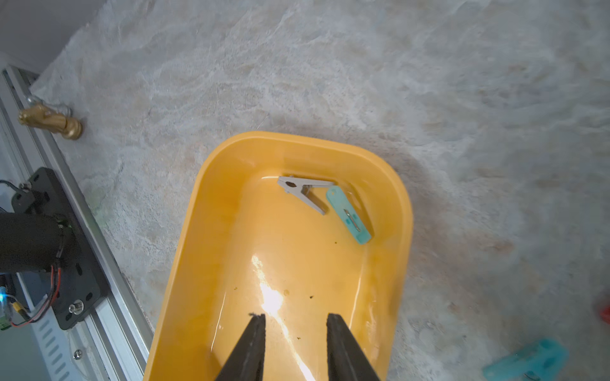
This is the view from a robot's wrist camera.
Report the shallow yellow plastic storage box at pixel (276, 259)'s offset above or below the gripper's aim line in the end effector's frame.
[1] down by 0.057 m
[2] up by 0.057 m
1

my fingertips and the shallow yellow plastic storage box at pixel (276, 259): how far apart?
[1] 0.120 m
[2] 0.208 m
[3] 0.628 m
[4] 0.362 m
1

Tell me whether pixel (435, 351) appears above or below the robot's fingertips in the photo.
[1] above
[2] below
2

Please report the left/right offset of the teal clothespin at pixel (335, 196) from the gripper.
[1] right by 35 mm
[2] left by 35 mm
1

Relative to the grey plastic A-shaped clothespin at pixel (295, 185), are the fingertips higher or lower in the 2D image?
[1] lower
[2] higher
1

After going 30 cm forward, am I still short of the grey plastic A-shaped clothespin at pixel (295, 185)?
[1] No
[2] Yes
1

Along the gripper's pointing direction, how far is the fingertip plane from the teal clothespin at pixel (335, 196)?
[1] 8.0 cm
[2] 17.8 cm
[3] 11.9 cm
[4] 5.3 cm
3

